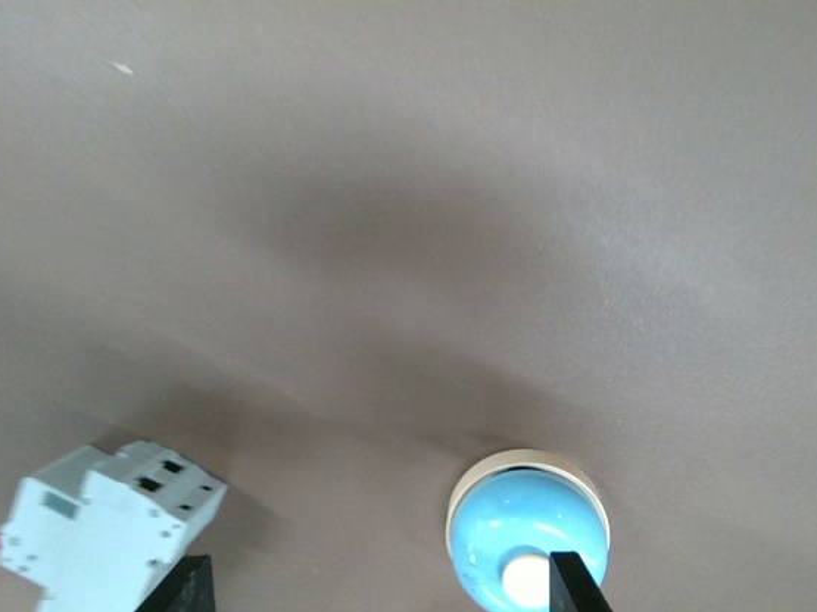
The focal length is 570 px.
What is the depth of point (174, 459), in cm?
24.6
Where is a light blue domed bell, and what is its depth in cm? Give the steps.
Position in the image: (524, 503)
Edges: (460, 580), (592, 484)
Size in the image = sqrt((592 - 460)**2 + (580 - 484)**2) = 163 px
Physical size ~ 6.3 cm
Distance = focal length * physical size / size in the image = 570 * 6.3 / 163 = 22.0 cm
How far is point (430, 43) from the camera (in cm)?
20.2
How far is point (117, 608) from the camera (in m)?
0.23
